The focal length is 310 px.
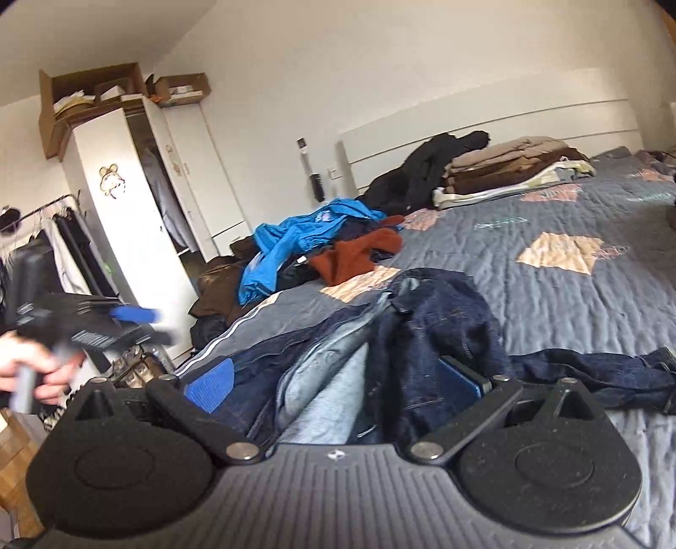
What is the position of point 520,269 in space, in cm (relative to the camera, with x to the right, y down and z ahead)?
(37.6, -3.6, 56.5)

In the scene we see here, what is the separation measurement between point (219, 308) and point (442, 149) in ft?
3.61

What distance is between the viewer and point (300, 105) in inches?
70.31

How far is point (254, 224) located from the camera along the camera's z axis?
8.007 ft

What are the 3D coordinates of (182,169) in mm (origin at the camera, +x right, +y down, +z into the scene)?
(-1106, -854, 1998)

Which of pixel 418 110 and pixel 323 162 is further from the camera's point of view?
pixel 323 162

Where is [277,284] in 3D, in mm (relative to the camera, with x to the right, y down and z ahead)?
(-203, -8, 1100)

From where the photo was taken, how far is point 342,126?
1728mm

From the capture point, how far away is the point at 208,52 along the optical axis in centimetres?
181.7

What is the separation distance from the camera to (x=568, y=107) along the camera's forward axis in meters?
1.02

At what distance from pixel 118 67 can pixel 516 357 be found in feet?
8.73

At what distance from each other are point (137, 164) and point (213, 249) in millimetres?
834

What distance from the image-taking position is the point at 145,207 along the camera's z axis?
5.508 ft

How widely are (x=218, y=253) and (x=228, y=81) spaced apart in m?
1.32

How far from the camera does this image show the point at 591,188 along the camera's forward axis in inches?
30.85

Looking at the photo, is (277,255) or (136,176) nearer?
(277,255)

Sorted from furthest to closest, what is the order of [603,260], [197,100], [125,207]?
[197,100] > [125,207] > [603,260]

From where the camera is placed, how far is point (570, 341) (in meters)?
0.34

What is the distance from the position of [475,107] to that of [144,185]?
1948mm

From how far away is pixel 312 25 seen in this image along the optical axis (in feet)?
4.78

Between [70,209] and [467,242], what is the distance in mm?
2062

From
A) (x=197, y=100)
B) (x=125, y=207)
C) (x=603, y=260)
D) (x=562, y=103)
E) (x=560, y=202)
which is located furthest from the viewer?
(x=197, y=100)

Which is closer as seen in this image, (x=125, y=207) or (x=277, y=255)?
(x=277, y=255)
